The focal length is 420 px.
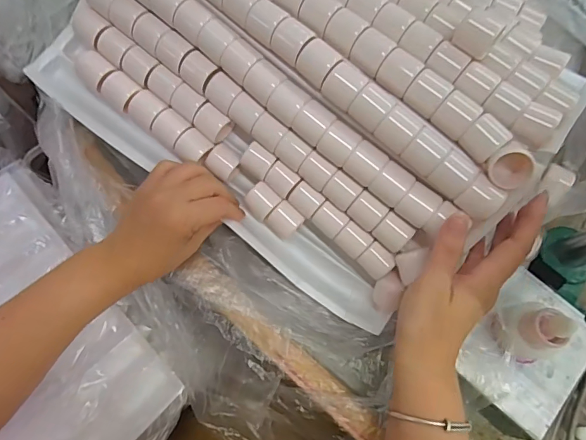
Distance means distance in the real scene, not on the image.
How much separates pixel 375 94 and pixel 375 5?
0.080m

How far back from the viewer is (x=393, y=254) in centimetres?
36.5

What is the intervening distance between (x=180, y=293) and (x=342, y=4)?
0.290 metres

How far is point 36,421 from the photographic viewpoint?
0.386m

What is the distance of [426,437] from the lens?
0.305m

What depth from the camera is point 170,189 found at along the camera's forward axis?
14.05 inches

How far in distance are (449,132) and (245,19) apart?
18.7 cm

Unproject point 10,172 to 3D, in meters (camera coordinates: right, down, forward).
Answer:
(-0.313, -0.053, 0.460)

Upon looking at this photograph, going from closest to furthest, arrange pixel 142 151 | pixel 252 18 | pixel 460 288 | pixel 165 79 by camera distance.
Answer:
pixel 460 288 < pixel 252 18 < pixel 165 79 < pixel 142 151

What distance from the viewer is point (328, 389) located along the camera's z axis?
0.377 meters

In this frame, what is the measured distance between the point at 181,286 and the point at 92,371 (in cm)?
12.2

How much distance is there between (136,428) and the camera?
0.392 metres

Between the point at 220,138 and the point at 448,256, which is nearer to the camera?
the point at 448,256

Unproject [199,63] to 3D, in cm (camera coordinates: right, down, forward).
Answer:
(-8.2, -13.6, 36.5)

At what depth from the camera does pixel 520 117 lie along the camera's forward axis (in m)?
0.326

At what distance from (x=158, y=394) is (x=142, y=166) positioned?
223 millimetres

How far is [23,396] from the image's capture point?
1.097ft

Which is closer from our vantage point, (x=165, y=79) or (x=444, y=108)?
(x=444, y=108)

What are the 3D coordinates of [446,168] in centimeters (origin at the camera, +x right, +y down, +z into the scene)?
(11.5, -3.8, 32.0)

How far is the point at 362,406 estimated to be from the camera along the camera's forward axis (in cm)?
36.9

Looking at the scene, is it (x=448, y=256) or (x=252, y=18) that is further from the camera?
(x=252, y=18)

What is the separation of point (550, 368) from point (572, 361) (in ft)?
0.074

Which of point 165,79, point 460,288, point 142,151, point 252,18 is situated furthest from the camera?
point 142,151
